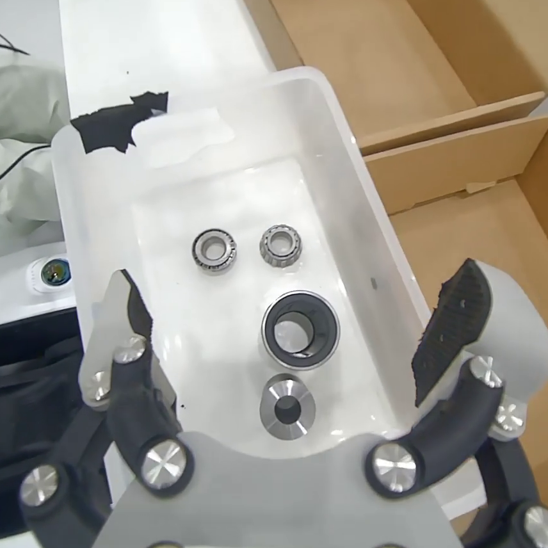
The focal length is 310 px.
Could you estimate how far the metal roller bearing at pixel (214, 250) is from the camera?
27.2 cm
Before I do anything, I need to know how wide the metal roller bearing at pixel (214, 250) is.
3.8 cm
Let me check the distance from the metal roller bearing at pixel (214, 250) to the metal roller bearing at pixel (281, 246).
5.9 cm
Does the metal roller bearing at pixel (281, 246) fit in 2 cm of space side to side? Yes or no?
no
